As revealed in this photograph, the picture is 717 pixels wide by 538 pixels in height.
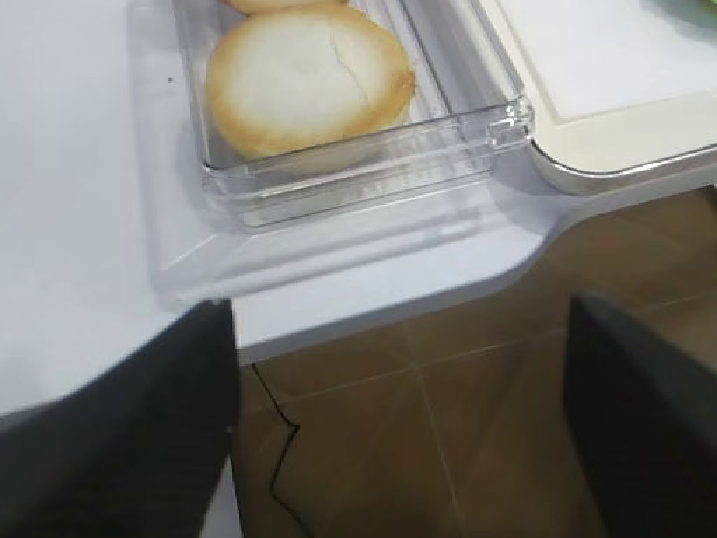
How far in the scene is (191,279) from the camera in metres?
0.30

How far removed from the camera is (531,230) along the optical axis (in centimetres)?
29.9

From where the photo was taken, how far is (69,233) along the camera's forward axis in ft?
1.03

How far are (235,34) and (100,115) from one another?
0.09m

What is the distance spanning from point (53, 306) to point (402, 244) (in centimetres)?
14.8

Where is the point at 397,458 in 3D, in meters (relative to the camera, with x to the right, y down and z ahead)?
(0.060, 0.291, 1.088)

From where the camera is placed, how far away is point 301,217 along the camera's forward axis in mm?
309

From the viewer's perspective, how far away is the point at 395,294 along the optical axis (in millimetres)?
288

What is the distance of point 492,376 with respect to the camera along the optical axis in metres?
1.14

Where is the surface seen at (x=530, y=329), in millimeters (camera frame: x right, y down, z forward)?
(294, 104, 1174)

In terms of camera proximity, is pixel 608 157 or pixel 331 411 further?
pixel 331 411

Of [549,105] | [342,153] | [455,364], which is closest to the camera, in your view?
[342,153]

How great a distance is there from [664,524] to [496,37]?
0.25m

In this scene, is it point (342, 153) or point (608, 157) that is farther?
point (608, 157)

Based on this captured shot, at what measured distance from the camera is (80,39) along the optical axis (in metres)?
0.38

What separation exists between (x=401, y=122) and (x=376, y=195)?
0.03 meters

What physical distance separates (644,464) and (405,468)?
3.378 ft

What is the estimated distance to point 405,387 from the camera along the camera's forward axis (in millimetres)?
1141

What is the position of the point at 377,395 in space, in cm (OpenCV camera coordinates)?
(3.1, 20.5, 113.8)

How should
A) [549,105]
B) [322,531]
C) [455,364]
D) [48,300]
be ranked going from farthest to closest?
[455,364]
[322,531]
[549,105]
[48,300]

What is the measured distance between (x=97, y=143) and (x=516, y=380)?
91.8 centimetres

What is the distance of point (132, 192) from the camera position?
32.2 cm

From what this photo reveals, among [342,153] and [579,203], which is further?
[579,203]
